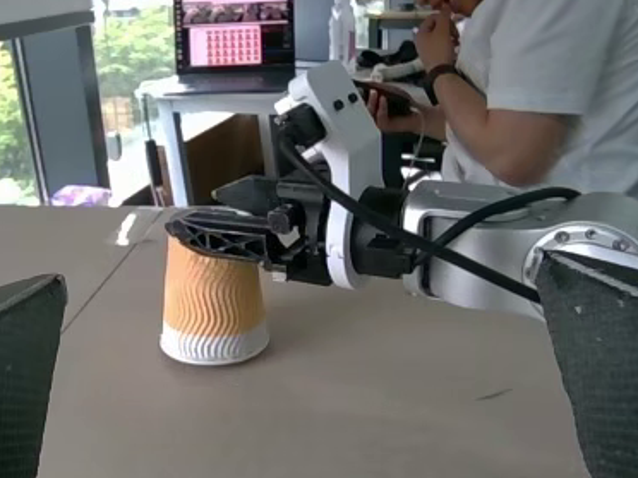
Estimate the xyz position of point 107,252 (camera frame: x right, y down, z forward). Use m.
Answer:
(-0.190, 0.012, 0.586)

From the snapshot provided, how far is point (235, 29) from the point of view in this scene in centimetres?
151.8

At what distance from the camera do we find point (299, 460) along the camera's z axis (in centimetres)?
34.5

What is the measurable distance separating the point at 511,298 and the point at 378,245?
0.07 metres

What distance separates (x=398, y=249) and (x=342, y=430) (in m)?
0.11

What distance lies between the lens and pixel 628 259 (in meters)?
0.29

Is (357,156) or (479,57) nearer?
(357,156)

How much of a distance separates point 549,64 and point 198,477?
2.450 feet

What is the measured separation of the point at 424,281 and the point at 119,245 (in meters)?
0.35

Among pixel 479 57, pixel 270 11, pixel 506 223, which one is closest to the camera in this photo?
pixel 506 223

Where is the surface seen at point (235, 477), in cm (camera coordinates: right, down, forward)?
(-4.2, 12.0, 33.2)

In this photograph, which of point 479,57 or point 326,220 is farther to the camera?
point 479,57

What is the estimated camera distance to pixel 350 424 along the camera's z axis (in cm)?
37.0

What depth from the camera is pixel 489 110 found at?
0.94 metres

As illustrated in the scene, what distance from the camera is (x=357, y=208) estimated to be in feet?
1.04

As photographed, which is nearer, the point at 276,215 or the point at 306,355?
the point at 276,215

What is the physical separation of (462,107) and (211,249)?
677 millimetres

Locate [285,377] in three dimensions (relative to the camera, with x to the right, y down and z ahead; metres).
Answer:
(-0.021, 0.085, 0.409)

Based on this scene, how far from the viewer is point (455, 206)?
1.051 feet

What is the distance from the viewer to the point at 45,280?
0.09 metres

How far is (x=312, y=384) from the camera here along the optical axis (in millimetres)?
402

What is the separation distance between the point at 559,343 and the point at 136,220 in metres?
0.60

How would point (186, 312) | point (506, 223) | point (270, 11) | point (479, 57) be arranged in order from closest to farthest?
point (506, 223)
point (186, 312)
point (479, 57)
point (270, 11)
